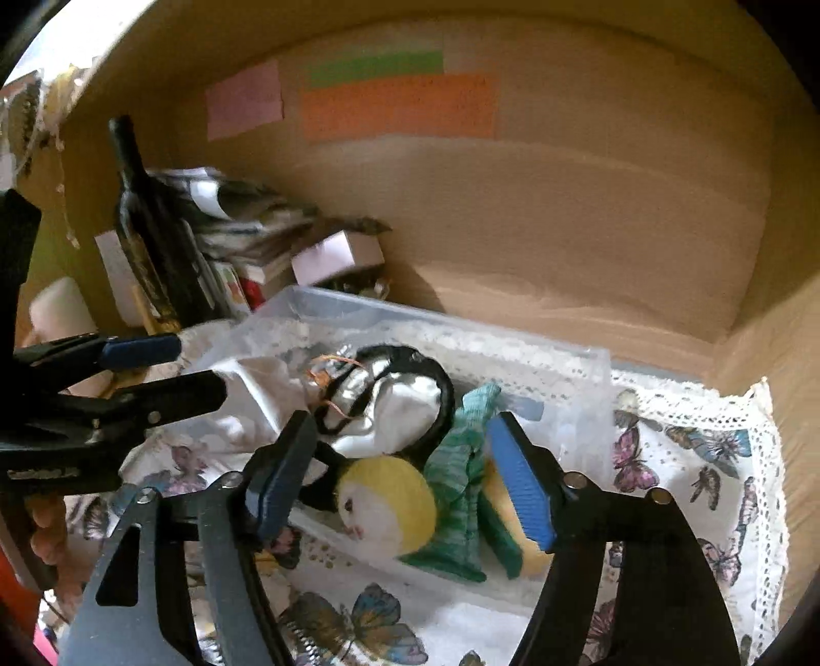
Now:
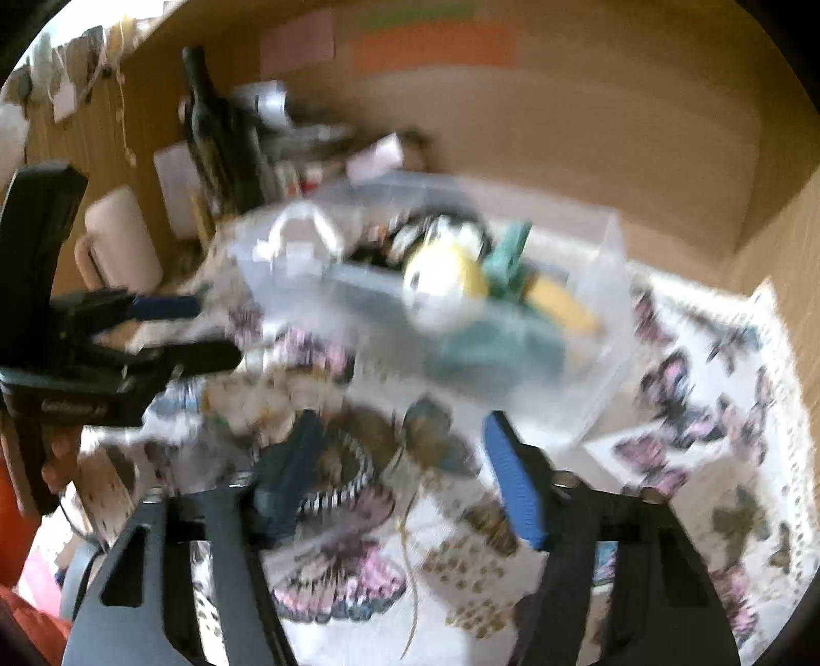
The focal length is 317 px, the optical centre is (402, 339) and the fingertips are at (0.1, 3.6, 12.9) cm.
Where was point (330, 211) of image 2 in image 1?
[274, 328]
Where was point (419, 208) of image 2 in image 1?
[372, 327]
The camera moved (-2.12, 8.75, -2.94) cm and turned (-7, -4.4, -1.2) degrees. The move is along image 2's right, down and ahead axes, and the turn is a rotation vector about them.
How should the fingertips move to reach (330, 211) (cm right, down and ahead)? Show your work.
In image 1: (274, 328)
Lens distortion: too large to triangulate
Estimated depth ≈ 28.3 cm
Right of the camera ≈ -6.9 cm
Down from the camera ≈ -12.4 cm
From the fingertips = (right, down, depth) - fingertips = (-6.9, -12.4, 28.3) - (0.1, 3.6, 12.9) = (-7.0, -16.0, 15.4) cm
Between the fingers? no
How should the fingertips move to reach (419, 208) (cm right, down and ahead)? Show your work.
In image 1: (372, 327)
Lens distortion: too large to triangulate
Estimated depth ≈ 28.7 cm
Right of the camera ≈ 1.6 cm
Down from the camera ≈ -12.7 cm
From the fingertips = (right, down, depth) - fingertips = (1.6, -12.7, 28.7) - (0.1, 3.6, 12.9) = (1.5, -16.3, 15.8) cm
Between the fingers? no
